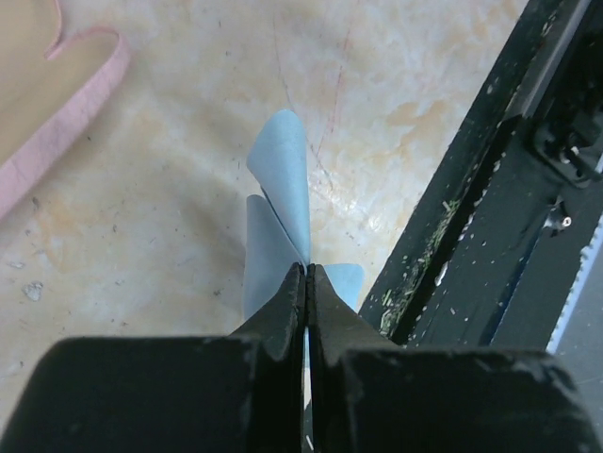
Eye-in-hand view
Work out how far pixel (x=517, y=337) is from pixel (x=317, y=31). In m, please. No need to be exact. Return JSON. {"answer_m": 0.26}
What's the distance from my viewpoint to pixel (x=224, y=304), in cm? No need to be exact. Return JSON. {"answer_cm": 21}
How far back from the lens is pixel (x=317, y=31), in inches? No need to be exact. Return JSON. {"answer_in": 9}
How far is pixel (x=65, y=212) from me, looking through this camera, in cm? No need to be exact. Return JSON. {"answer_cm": 19}
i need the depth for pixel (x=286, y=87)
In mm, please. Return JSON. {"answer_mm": 226}
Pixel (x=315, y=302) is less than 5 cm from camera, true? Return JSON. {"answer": false}
